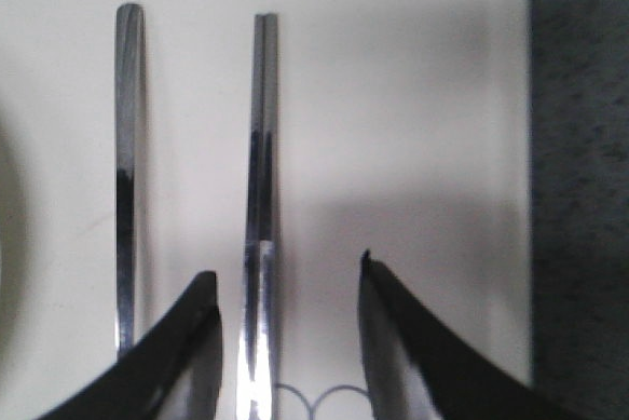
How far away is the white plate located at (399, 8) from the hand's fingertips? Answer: 10.6 cm
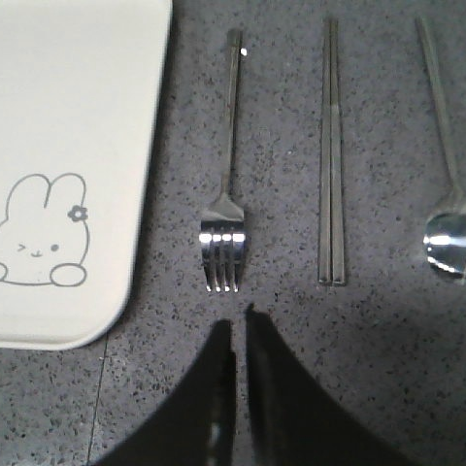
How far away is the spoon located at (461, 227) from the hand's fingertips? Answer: 18.7 cm
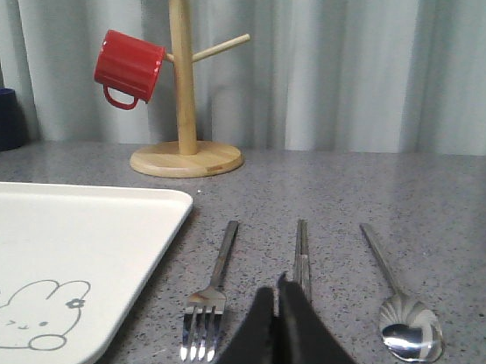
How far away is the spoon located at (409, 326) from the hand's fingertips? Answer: 17.3 cm
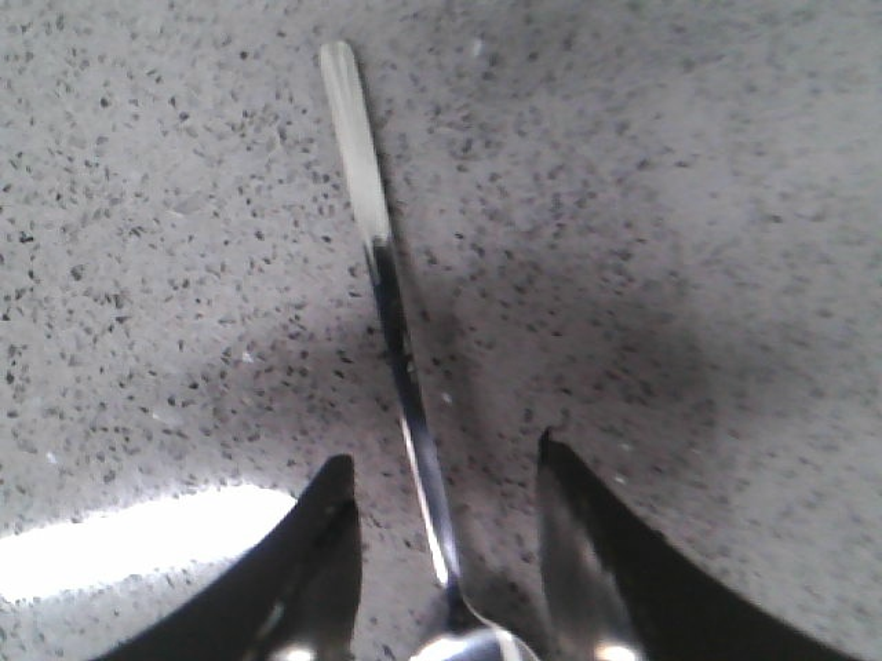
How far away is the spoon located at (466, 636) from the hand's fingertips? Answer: 7.4 cm
